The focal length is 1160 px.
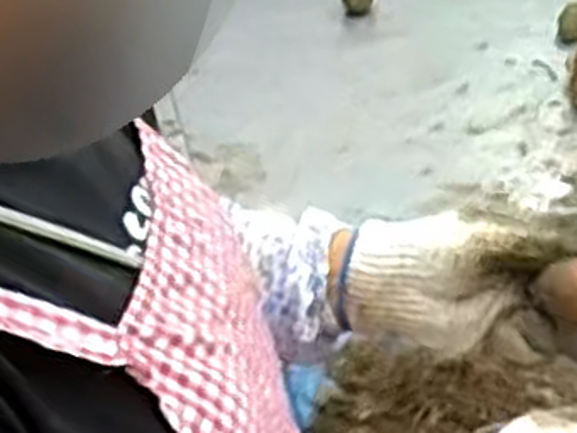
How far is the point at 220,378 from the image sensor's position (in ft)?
1.59

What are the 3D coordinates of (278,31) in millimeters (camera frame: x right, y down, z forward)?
(-11, -208, 1318)

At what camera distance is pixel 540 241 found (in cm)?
61.8

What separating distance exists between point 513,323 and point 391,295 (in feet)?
0.23

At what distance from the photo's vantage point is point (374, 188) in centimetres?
104.5

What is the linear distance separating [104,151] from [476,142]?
24.78 inches

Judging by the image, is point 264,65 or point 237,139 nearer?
point 237,139

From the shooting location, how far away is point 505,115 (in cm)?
113.6

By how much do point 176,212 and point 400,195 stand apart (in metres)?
0.52

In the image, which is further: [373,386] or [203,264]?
[373,386]

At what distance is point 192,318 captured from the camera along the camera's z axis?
0.49 metres

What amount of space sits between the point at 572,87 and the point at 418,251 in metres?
0.56

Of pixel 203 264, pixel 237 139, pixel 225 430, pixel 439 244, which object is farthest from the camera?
pixel 237 139

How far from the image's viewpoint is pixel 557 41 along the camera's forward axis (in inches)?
48.65

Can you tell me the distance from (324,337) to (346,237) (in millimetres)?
65

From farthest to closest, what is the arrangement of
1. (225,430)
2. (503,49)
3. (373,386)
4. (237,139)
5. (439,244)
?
(503,49), (237,139), (373,386), (439,244), (225,430)

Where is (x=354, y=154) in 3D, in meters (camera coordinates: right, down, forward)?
(0.062, -0.058, 1.094)

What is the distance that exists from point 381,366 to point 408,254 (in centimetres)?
22.2

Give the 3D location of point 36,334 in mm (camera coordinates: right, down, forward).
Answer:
(-85, 40, 404)

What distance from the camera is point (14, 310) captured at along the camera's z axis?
409 millimetres

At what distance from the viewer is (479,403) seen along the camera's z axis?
2.559 ft

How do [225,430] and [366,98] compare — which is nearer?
[225,430]

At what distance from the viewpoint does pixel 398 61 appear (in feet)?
4.11
